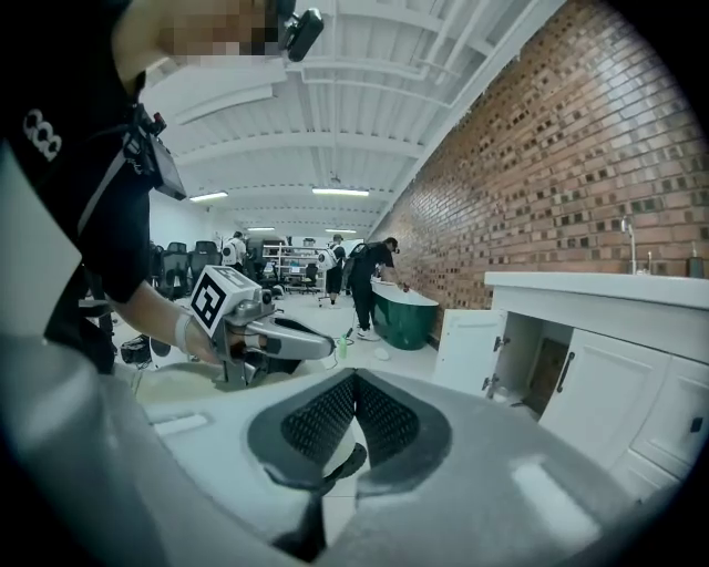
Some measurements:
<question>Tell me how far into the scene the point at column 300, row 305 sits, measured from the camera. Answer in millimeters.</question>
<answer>about 3733 mm</answer>
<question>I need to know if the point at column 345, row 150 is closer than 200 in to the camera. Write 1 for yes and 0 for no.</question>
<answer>1</answer>
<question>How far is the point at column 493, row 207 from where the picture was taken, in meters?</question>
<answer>about 1.002 m</answer>
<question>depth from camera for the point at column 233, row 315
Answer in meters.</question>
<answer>about 0.168 m</answer>
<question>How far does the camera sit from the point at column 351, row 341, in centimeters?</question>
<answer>about 186.1 cm</answer>
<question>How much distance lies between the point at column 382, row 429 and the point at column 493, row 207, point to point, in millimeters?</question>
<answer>about 1536 mm</answer>
